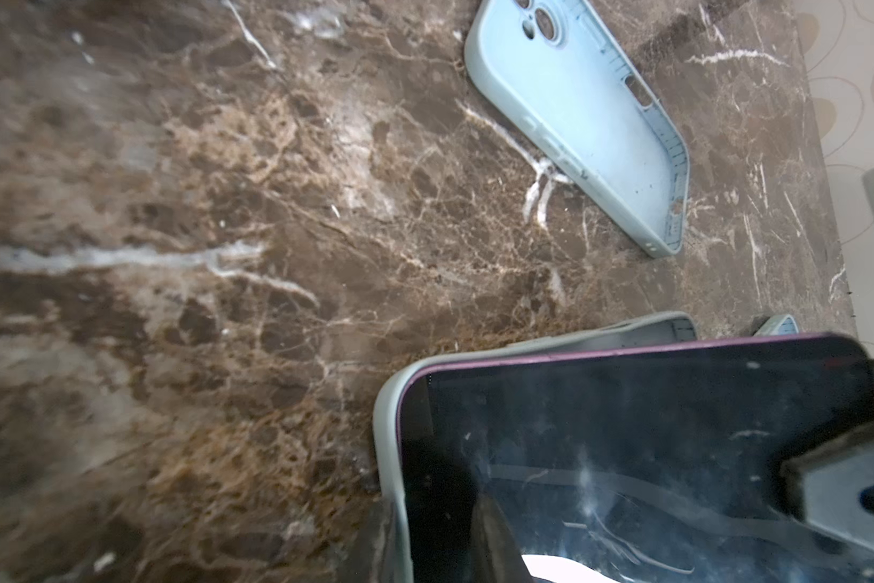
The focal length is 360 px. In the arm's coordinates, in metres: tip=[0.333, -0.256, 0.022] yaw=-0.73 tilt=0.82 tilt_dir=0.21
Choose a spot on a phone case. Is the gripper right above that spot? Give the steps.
Phone case: pixel (549, 64)
Where the gripper would land: (429, 522)
Gap right in the image ≈ 0.066 m
Gap up in the image ≈ 0.164 m
Image right, in the arm's axes = (cos(yaw), sin(yaw)) = (cos(-0.73), sin(-0.73)) = (0.745, -0.667)
Image up, in the arm's axes = (-sin(yaw), cos(yaw)) = (0.667, 0.745)
Move = gap right × image right + gap up × image up = 0.066 × (0.745, -0.667) + 0.164 × (0.667, 0.745) = (0.159, 0.078) m
New position = tip + move = (0.333, -0.256) + (0.159, 0.078) = (0.492, -0.178) m
Distance to move = √(0.159² + 0.078²) = 0.177 m
Lined up (within 0.02 m)? 0.177 ≥ 0.02, so no
